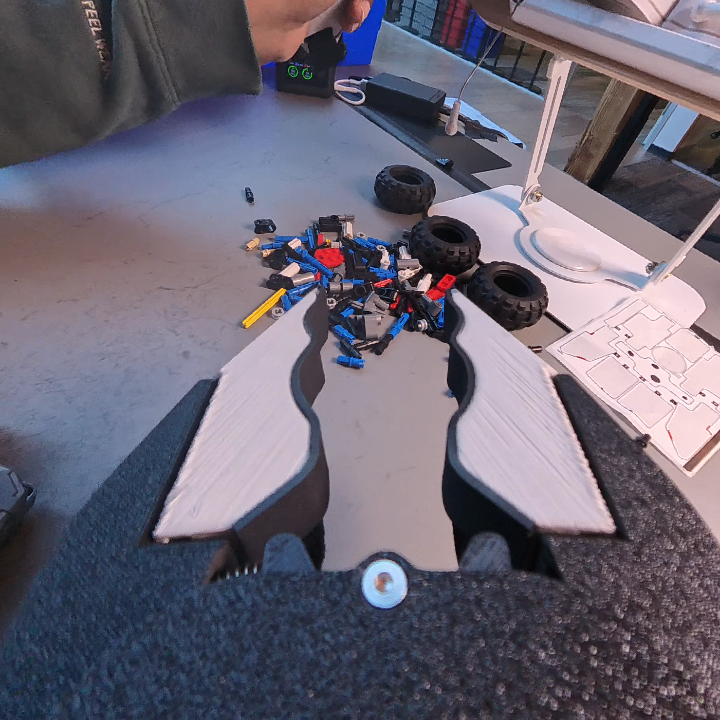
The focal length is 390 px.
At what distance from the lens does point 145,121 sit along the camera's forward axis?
0.258 metres

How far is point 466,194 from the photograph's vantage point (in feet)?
1.289

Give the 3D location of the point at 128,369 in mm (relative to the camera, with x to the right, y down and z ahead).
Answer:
(-116, 3, 209)

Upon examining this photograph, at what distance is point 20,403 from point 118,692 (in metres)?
0.191

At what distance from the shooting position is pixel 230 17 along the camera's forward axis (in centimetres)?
21.8

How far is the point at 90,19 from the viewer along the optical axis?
208 mm

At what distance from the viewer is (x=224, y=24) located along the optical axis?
0.220 metres

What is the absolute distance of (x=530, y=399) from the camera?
85 millimetres

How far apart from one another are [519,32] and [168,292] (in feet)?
0.963

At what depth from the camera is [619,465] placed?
0.231 feet

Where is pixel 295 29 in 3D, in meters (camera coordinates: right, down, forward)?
(-0.042, -0.222, 0.250)

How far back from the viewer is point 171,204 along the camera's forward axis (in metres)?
0.304

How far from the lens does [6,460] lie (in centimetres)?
17.4

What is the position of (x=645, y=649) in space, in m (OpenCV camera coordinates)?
(0.034, 0.034, 0.046)

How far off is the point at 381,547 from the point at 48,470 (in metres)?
0.140

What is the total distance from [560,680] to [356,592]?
0.025 metres

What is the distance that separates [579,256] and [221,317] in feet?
0.969

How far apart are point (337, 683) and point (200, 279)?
0.249 meters
